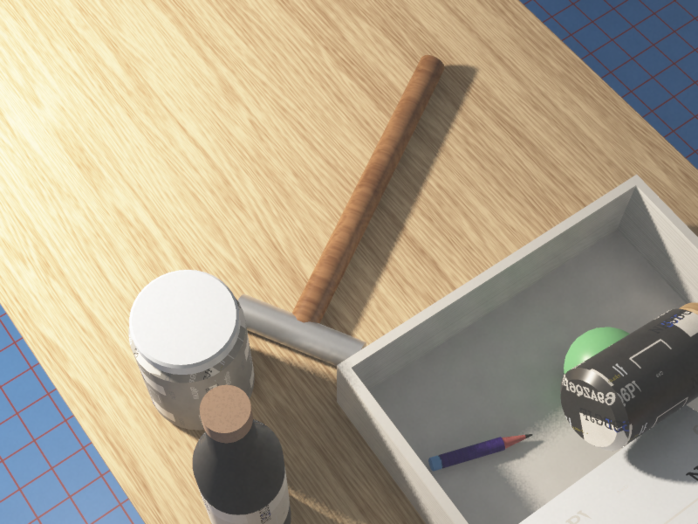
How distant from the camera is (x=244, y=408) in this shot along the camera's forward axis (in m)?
0.649

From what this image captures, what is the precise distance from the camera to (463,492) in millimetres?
859

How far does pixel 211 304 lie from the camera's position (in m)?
0.801

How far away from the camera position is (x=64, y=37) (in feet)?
3.526

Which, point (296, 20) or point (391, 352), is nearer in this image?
point (391, 352)

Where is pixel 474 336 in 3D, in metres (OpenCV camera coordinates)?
(0.104, 0.062, 0.923)

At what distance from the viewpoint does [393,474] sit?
860 mm

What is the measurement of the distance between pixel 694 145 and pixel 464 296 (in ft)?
3.970

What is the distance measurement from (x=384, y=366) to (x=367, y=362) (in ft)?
0.110

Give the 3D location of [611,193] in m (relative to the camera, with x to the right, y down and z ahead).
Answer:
(0.214, -0.056, 0.906)

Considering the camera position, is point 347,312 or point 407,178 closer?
point 347,312

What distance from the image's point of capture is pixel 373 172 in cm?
97.3

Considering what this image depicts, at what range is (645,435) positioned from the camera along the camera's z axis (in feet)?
2.704

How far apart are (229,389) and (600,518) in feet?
0.961

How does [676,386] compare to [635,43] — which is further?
[635,43]

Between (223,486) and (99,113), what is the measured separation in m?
0.457

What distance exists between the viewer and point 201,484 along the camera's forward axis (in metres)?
0.718
